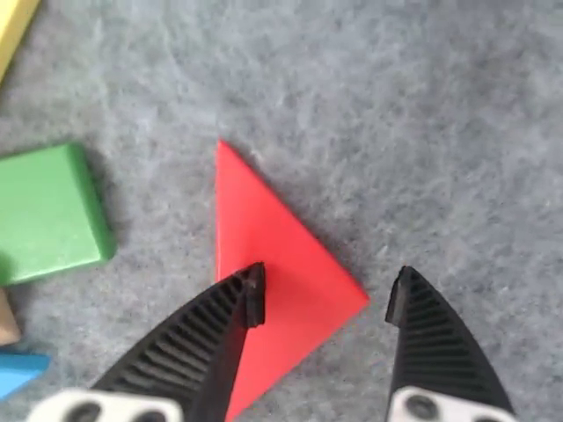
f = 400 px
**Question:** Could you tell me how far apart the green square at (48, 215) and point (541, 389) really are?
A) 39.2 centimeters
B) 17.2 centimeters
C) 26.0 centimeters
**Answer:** B) 17.2 centimeters

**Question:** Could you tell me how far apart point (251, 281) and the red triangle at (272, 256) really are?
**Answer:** 1.6 centimeters

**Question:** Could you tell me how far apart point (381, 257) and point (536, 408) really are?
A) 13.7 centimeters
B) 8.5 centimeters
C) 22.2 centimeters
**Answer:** B) 8.5 centimeters

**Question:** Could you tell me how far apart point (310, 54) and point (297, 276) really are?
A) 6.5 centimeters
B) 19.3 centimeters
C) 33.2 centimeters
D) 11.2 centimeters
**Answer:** A) 6.5 centimeters

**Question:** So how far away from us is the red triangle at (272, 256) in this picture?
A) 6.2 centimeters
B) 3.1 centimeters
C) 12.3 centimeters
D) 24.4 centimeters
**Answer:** C) 12.3 centimeters

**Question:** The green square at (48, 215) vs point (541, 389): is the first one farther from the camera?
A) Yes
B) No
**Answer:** B) No

